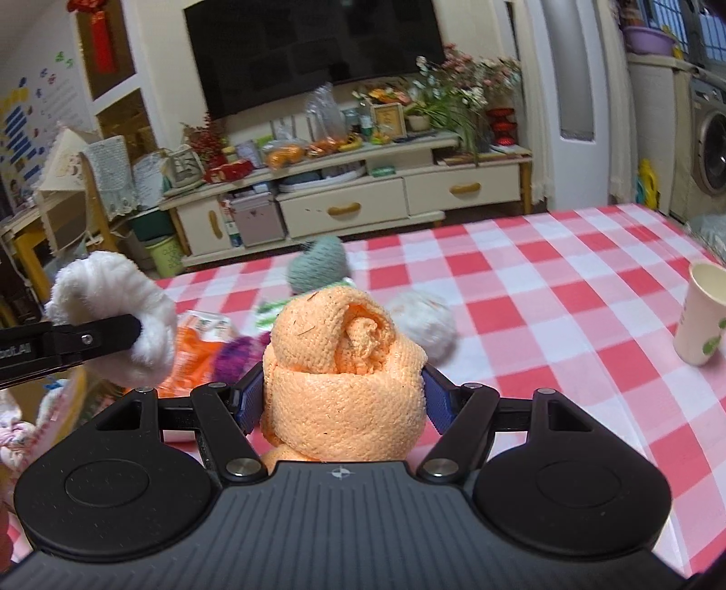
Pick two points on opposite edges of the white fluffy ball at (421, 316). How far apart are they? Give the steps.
Actual size ~ 5.8 cm
Opposite edges: (399, 294), (451, 346)
Size in the image = sqrt((451 - 399)**2 + (346 - 294)**2) = 74 px
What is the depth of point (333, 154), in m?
1.26
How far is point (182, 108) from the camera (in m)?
1.39
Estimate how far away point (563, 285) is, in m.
0.30
